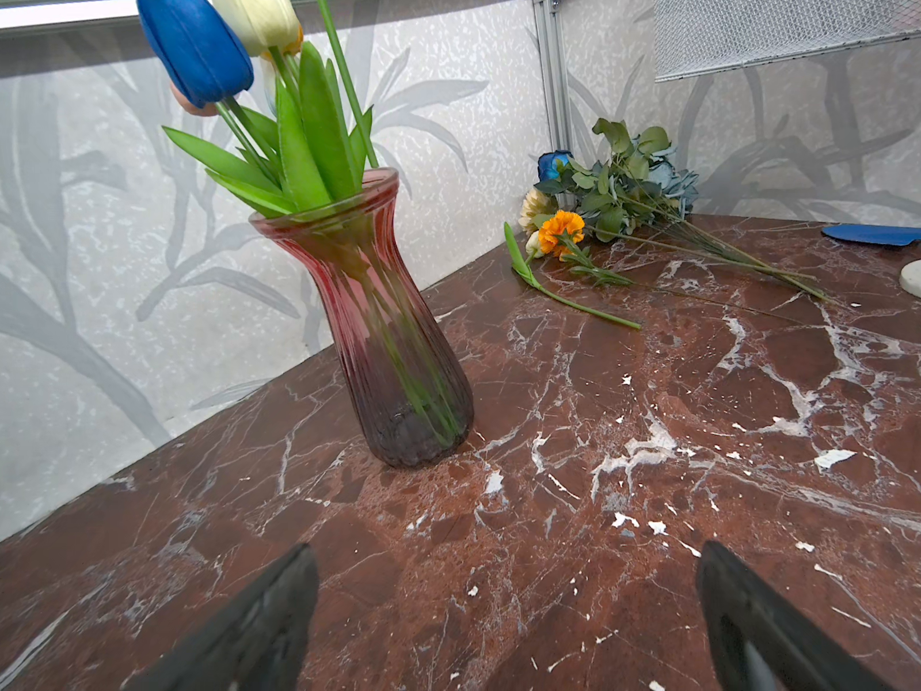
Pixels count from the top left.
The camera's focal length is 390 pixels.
Vertical offset of the yellow tulip at (264, 22) w.r.t. gripper axis, end-effector frame. Answer: Up by 13.3 centimetres
How far forward, along the gripper's axis, is the vase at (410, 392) from the tips of the jaws? Answer: Approximately 20.0 centimetres
How far sideways must you move the gripper to be aligned with the blue tulip at (195, 44)? Answer: Left by 12.8 centimetres
Question for the scene: gripper goes 30 centimetres ahead in its facing direction — is the yellow tulip at (264, 22) still beyond it? True or false? Answer: False
Depth of the blue tulip at (195, 44) from the viewer? Answer: Approximately 16.3 centimetres
